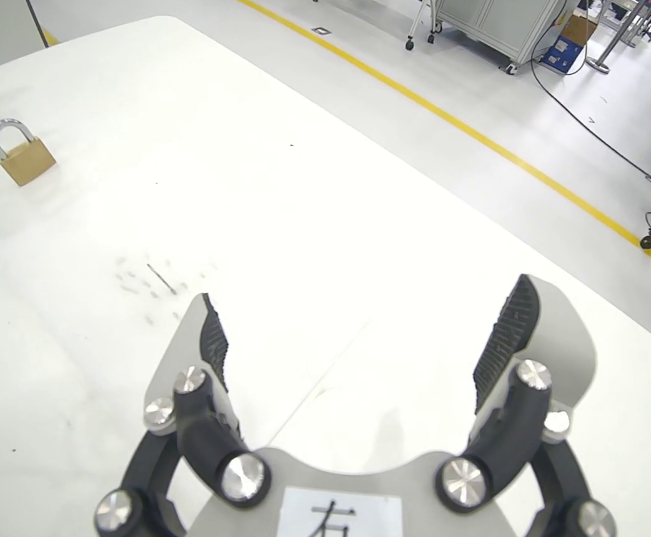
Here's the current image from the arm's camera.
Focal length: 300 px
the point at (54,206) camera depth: 30.4 centimeters
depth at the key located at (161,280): 27.3 centimeters
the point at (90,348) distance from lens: 23.8 centimeters
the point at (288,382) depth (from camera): 23.9 centimeters
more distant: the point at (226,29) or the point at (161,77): the point at (226,29)
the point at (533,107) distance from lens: 215.9 centimeters
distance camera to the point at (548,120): 208.3 centimeters
